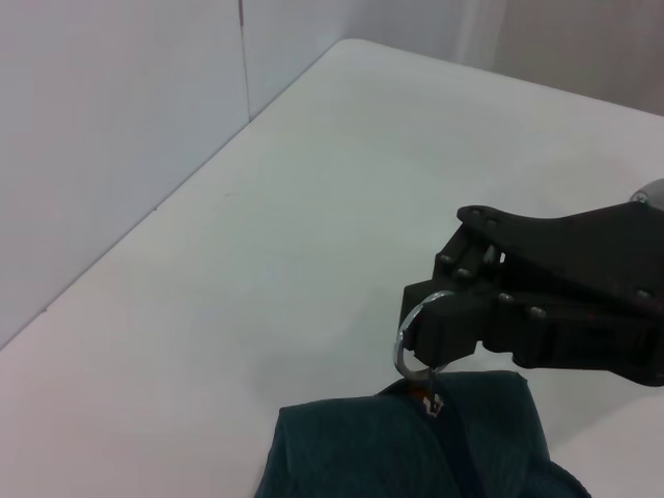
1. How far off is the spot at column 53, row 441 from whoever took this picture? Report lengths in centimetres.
41.5 centimetres
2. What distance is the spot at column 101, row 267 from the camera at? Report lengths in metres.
0.519 metres
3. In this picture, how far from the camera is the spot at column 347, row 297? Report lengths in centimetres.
50.4 centimetres
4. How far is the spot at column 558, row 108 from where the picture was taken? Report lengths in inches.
27.4 inches
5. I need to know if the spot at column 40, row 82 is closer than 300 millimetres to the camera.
no
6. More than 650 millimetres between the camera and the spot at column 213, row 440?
no
